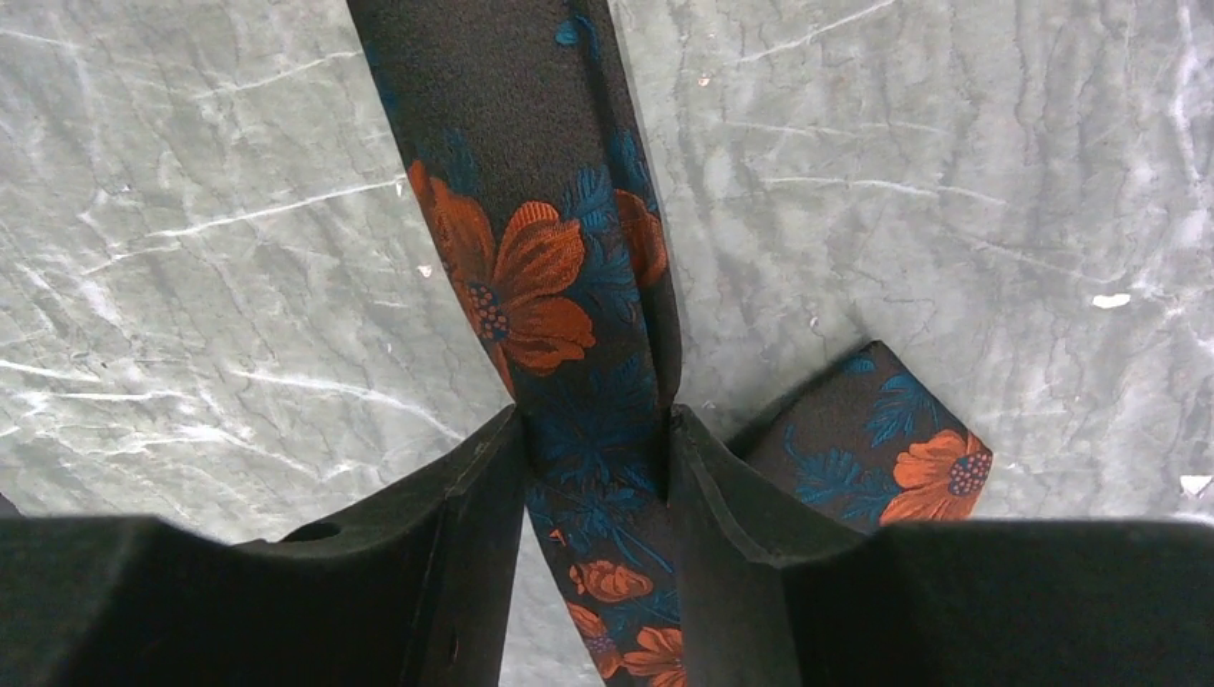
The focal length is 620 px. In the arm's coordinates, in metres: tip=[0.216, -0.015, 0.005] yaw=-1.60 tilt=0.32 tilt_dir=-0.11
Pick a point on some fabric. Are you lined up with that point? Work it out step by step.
Fabric: at (494, 70)
Spot straight below the gripper: (594, 418)
Offset right in the image ~ -0.015 m
Offset up in the image ~ 0.079 m
Image right, in the arm's axes = (cos(yaw), sin(yaw)) = (cos(-1.60), sin(-1.60)) = (-0.029, -1.000)
Image up, in the arm's axes = (-sin(yaw), cos(yaw)) = (1.000, -0.029)
Move = offset right * image right + offset up * image up = -0.015 * (-0.029, -1.000) + 0.079 * (1.000, -0.029) = (0.079, 0.013) m
Target = tip + move = (0.216, -0.015) + (0.079, 0.013) = (0.295, -0.002) m
Distance to move = sqrt(0.079**2 + 0.013**2) = 0.080 m
Lined up (within 0.02 m)? 0.080 >= 0.02, so no
